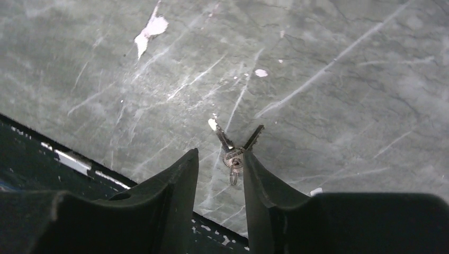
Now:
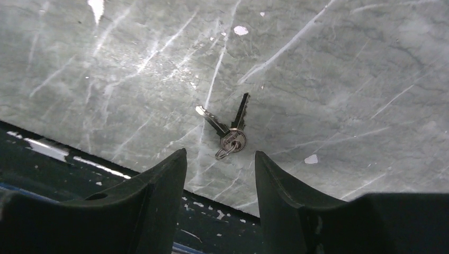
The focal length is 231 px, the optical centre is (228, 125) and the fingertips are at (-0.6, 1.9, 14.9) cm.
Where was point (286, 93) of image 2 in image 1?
[296, 130]
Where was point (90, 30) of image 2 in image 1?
[132, 62]
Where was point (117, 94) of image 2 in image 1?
[146, 118]
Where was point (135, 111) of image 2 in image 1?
[159, 134]
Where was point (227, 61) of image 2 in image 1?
[247, 97]
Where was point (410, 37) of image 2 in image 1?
[407, 90]
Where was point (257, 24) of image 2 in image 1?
[276, 69]
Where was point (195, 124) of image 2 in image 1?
[212, 150]
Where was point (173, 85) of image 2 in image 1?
[197, 114]
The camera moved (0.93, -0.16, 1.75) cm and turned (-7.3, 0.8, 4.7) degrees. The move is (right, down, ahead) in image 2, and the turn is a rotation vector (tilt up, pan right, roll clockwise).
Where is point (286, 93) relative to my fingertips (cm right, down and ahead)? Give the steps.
Match in image 1: (296, 130)
Lens distortion: small
Corrected for the turn = (296, 130) rotated by (7.3, -0.8, -4.7) degrees = (292, 95)
Parallax in x = 292 - 286 = 6 px, too small to triangulate
Depth by eye ≈ 15.3 cm
Right of the camera = (x - centre x) * depth / focal length = (286 - 228) * 15.3 / 231 = 3.8 cm
Down from the camera = (y - centre y) * depth / focal length = (93 - 125) * 15.3 / 231 = -2.1 cm
From the fingertips = (right, down, depth) - fingertips = (3.8, -2.1, 15.3) - (-0.6, 1.9, 14.9) = (4.4, -4.0, 0.4) cm
Between the fingers? no
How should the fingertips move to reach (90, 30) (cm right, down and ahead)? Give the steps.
Match in image 1: (132, 62)
Lens distortion: small
Corrected for the turn = (132, 62) rotated by (7.3, -0.8, -4.7) degrees = (118, 37)
Parallax in x = 118 - 90 = 28 px
Pixels from centre = 118 - 228 = -110 px
Depth = (focal length * move right - pixels from centre * move ahead) / parallax = (231 * 0.93 - (-110) * 1.75) / 28 = (214.83 - (-192.5)) / 28 = 407.33 / 28 = 14.5 cm
Right of the camera ≈ -8.8 cm
Down from the camera ≈ -6.1 cm
From the fingertips = (right, down, depth) - fingertips = (-8.8, -6.1, 14.5) - (-0.6, 1.9, 14.9) = (-8.2, -8.0, -0.4) cm
Between the fingers? no
